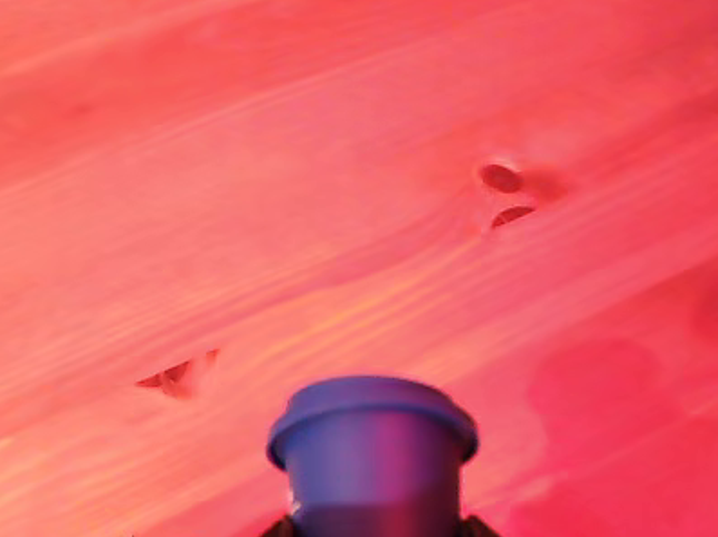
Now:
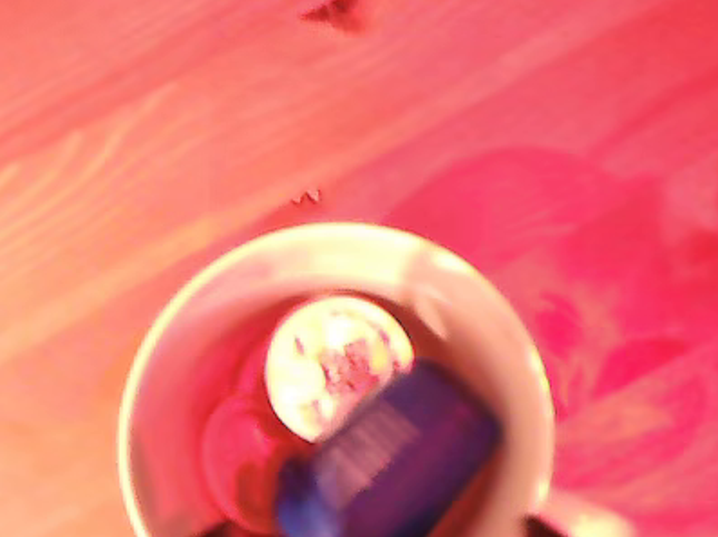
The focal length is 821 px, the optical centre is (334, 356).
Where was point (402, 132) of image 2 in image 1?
[218, 486]
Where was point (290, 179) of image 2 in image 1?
[107, 527]
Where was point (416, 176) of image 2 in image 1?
[228, 527]
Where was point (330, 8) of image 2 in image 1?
[162, 377]
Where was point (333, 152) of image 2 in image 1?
[151, 503]
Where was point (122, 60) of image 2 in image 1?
out of view
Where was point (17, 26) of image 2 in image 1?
out of view
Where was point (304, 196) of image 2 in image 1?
out of view
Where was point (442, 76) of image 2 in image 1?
[258, 437]
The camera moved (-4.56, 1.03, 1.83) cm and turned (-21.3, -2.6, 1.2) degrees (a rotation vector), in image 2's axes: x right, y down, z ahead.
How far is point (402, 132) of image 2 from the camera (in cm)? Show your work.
Same point in image 1: (218, 486)
Lens distortion: small
Without the rotation = (218, 486) rotated by (21.3, 2.6, -1.2) degrees = (255, 179)
Disparity in x = 255 - 402 = -147 px
Pixels from centre = 255 - 334 = -79 px
Depth = (focal length * move right - pixels from centre * move ahead) / disparity = (821 * (-4.56) - (-79) * 1.83) / (-147) = (-3743.76 - (-144.57)) / (-147) = -3599.19 / (-147) = 24.5 cm
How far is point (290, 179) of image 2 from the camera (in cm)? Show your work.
Same point in image 1: (107, 527)
Lens distortion: small
Without the rotation = (107, 527) rotated by (21.3, 2.6, -1.2) degrees = (149, 222)
Disparity in x = 149 - 290 = -141 px
Pixels from centre = 149 - 334 = -185 px
Depth = (focal length * move right - pixels from centre * move ahead) / disparity = (821 * (-4.56) - (-185) * 1.83) / (-141) = (-3743.76 - (-338.55)) / (-141) = -3405.21 / (-141) = 24.2 cm
